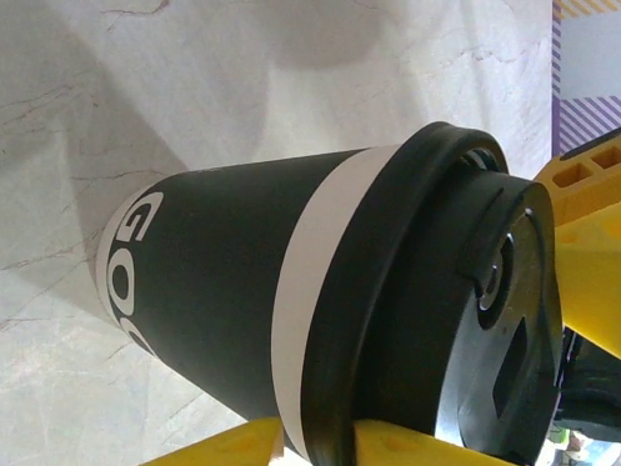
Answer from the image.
Query: Checking: how far is point [86, 83] from my camera right now (millimeters)? Use a full sentence.
Result: The scene depth at point [86, 83] is 153 mm.
Query: Checking: how far is point [359, 115] from my camera right now (millimeters)? Use a full sentence.
Result: The scene depth at point [359, 115] is 261 mm.
Query: Checking: how far is point [357, 349] from my camera right now (millimeters)? Use a full sentence.
Result: The scene depth at point [357, 349] is 84 mm.
Query: Checking: how far is point [342, 407] from my camera right now (millimeters)? Use a full sentence.
Result: The scene depth at point [342, 407] is 84 mm.
Query: Checking: how far is point [110, 409] from my camera right now (millimeters)? Use a full sentence.
Result: The scene depth at point [110, 409] is 168 mm.
Query: Checking: how far is point [529, 396] from my camera right now (millimeters)? Use a full sentence.
Result: The scene depth at point [529, 396] is 128 mm.
Query: Compute the depth of point [442, 436] in camera coordinates. [millimeters] Use a full sentence.
Result: Point [442, 436] sits 86 mm from the camera.
Query: Point [359, 115] and point [529, 396]: distance (millimeters)? Use a full sentence.
Result: Measured in 3D, the distance from point [359, 115] to point [529, 396] is 173 mm.
